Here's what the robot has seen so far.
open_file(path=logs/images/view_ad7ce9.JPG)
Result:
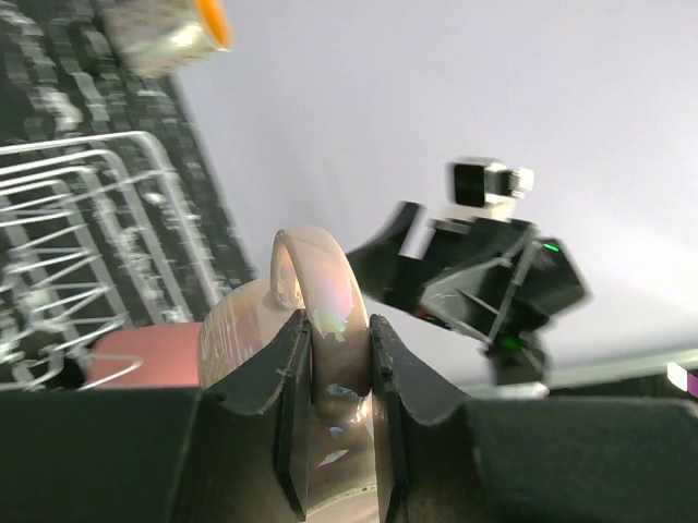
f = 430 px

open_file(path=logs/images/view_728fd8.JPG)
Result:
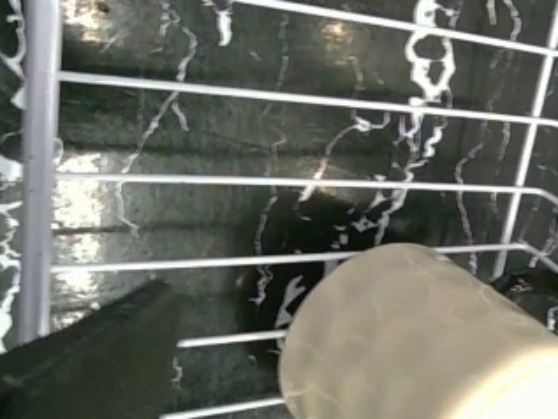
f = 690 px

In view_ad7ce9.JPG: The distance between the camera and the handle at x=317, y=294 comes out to 4.9 inches.
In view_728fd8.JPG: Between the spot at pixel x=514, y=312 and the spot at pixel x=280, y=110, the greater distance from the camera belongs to the spot at pixel x=280, y=110.
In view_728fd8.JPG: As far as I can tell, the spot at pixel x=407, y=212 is 11.7 inches from the camera.
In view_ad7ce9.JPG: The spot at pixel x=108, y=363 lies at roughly 13.7 inches from the camera.
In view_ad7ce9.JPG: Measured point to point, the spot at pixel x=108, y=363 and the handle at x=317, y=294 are 11.9 inches apart.
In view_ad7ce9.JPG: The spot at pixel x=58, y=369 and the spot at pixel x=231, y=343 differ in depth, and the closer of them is the spot at pixel x=231, y=343.
